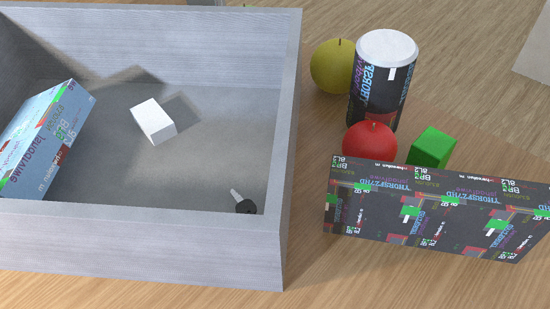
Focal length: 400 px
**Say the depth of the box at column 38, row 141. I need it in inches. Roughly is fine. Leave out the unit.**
17

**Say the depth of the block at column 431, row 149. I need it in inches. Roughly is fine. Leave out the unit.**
17

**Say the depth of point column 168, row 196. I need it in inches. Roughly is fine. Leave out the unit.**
18

